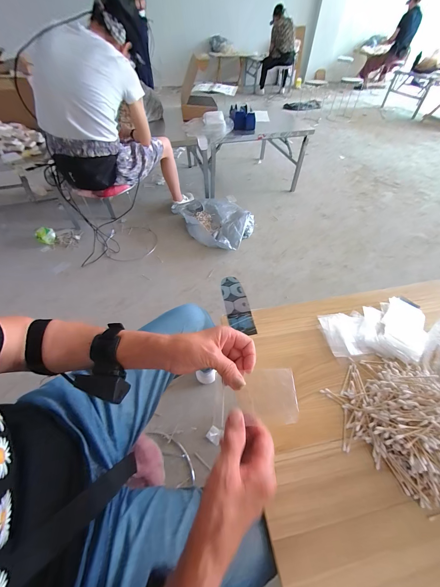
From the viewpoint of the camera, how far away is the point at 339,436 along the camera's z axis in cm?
38.8

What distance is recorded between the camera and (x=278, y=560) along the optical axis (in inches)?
11.88

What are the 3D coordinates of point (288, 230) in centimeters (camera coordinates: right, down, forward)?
(49.3, -45.2, 156.8)

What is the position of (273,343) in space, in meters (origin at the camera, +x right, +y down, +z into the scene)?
(0.123, 0.115, 0.499)

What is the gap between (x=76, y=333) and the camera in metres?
0.301

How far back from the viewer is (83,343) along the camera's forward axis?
0.978 feet

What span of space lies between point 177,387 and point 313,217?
1.519 m

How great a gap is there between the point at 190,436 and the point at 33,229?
1.604 metres

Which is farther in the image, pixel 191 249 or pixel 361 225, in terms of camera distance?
pixel 361 225

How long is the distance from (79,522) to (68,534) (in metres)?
0.013

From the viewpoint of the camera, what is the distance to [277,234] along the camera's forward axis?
1543 millimetres

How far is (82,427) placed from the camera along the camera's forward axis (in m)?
0.346

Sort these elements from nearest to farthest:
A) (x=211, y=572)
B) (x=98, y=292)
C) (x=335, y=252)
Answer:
1. (x=211, y=572)
2. (x=98, y=292)
3. (x=335, y=252)

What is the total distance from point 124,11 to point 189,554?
1499 millimetres

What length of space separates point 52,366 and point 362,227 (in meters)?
1.916

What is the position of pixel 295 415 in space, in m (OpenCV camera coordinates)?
(0.092, 0.148, 0.264)

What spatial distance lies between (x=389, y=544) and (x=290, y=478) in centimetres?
14.6

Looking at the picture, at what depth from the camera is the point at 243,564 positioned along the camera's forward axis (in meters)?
0.299

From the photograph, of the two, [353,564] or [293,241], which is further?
[293,241]

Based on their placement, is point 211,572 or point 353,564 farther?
point 353,564

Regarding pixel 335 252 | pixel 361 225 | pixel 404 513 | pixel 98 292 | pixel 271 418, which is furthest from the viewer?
pixel 361 225

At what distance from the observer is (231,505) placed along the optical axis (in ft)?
0.677

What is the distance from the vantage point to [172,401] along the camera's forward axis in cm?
89.8
